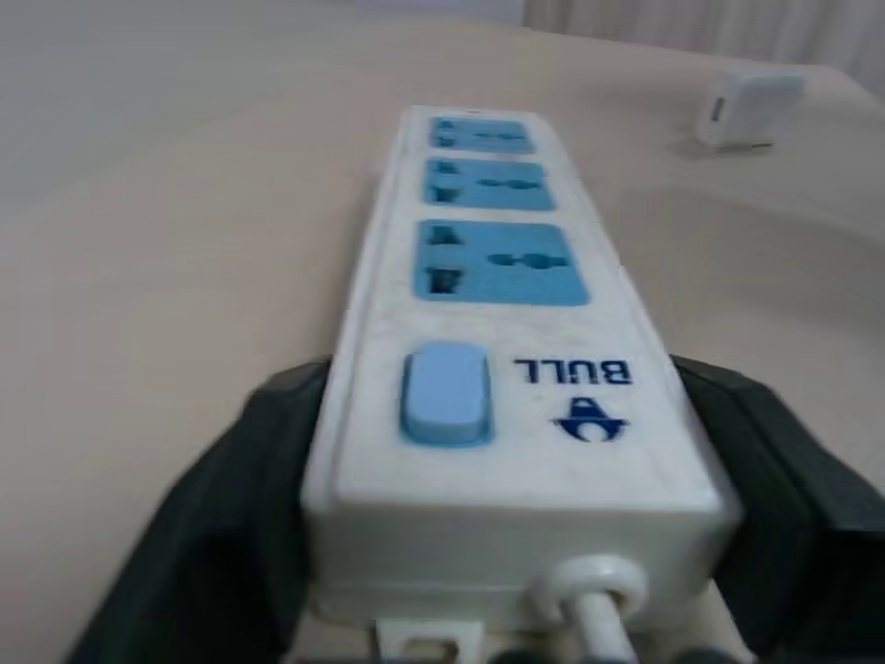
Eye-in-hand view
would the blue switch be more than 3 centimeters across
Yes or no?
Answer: No
